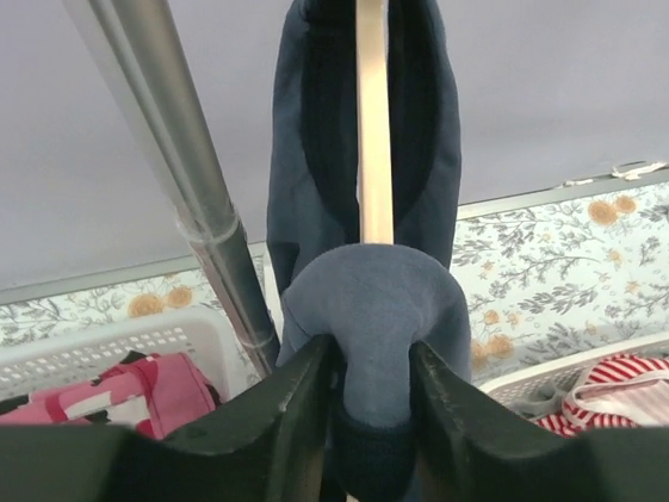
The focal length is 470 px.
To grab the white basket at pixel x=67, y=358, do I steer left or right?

Left

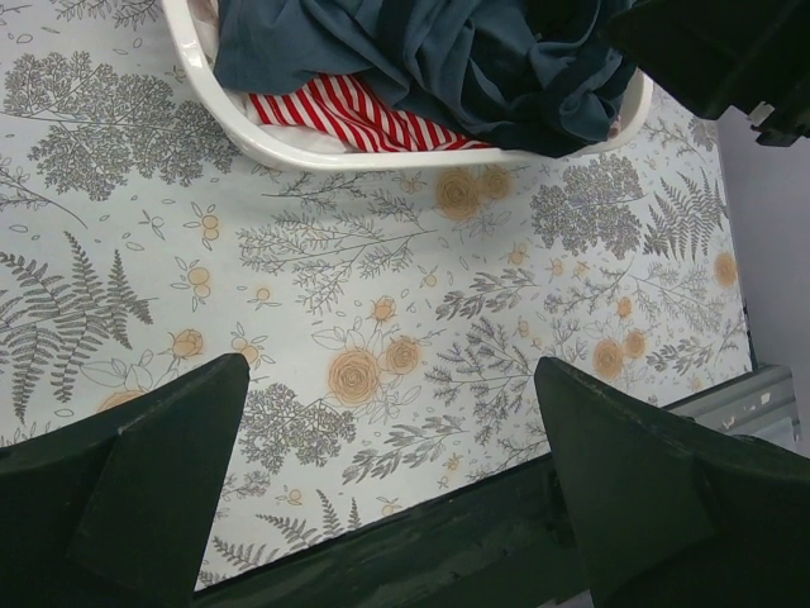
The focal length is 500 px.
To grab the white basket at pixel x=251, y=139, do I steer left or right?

Left

